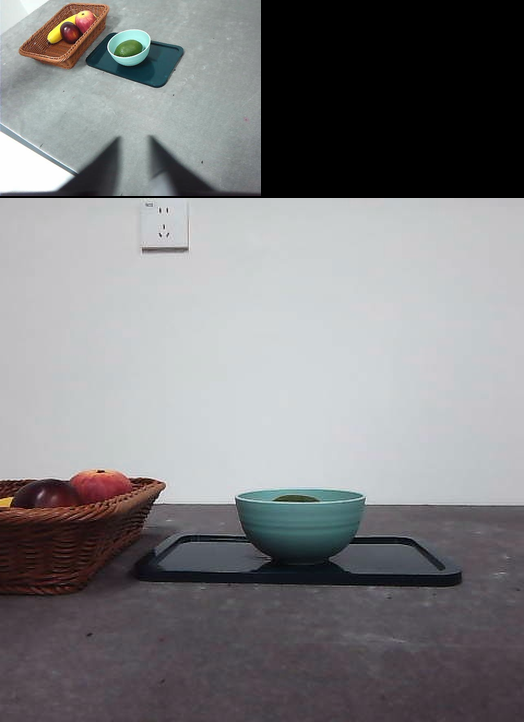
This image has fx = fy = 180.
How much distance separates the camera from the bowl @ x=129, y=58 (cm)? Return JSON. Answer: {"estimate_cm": 46.9}
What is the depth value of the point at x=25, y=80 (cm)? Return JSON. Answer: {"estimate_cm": 56.9}
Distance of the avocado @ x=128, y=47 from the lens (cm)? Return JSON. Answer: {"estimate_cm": 50.0}
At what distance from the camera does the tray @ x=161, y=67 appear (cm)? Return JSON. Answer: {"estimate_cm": 50.5}
